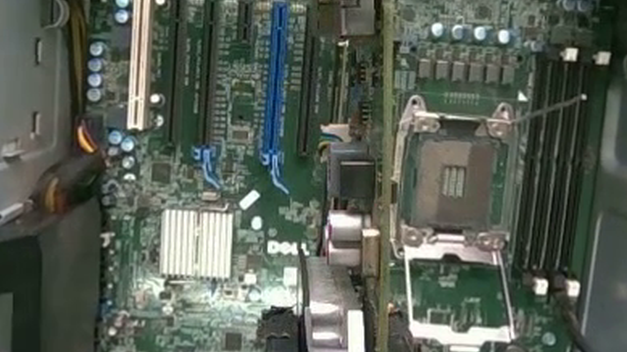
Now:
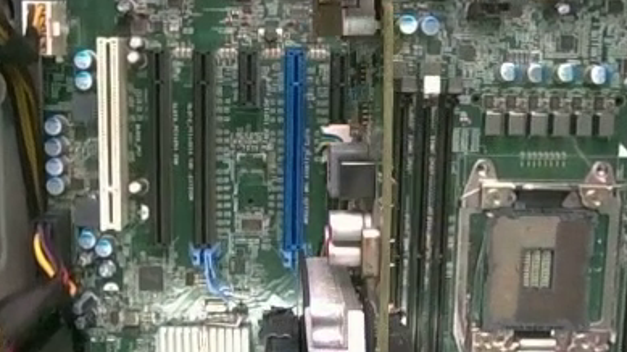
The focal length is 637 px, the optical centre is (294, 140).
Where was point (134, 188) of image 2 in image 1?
[154, 99]
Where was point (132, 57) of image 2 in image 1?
[160, 0]
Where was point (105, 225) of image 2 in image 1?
[130, 125]
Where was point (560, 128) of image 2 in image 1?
[474, 75]
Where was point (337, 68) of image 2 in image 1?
[311, 20]
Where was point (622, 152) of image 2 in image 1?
[521, 97]
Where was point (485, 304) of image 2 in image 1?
[413, 206]
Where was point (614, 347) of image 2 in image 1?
[509, 245]
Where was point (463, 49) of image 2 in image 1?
[406, 11]
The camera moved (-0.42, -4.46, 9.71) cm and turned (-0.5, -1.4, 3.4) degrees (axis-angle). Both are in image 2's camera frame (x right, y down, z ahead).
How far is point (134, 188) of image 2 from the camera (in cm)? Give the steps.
Match in image 1: (154, 99)
Lens distortion: small
Corrected for the turn = (154, 99) rotated by (0.5, 1.4, -3.4) degrees = (168, 102)
Parallax in y = 102 - 188 = -86 px
Pixels from centre = 102 - 140 = -38 px
Depth = (focal length * move down - pixels from centre * move ahead) / parallax = (637 * (-4.46) - (-38) * 9.71) / (-86) = (-2841.02 - (-368.98)) / (-86) = -2472.04 / (-86) = 28.7 cm
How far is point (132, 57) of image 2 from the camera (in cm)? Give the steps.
Match in image 1: (160, 0)
Lens distortion: small
Corrected for the turn = (160, 0) rotated by (0.5, 1.4, -3.4) degrees = (168, 3)
Parallax in y = 3 - 57 = -54 px
Pixels from centre = 3 - 140 = -137 px
Depth = (focal length * move down - pixels from centre * move ahead) / parallax = (637 * (-4.46) - (-137) * 9.71) / (-54) = (-2841.02 - (-1330.27)) / (-54) = -1510.75 / (-54) = 28.0 cm
